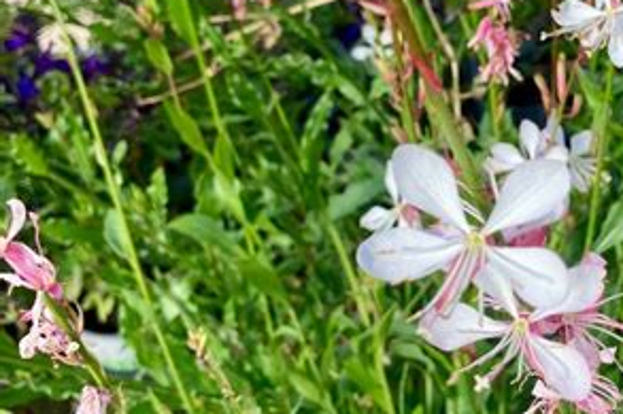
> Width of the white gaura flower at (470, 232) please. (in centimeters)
3 centimeters
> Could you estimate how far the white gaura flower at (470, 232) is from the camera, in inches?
11 inches
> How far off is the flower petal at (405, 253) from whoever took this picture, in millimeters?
282 millimeters
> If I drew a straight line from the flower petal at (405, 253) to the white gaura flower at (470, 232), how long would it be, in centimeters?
1 centimeter
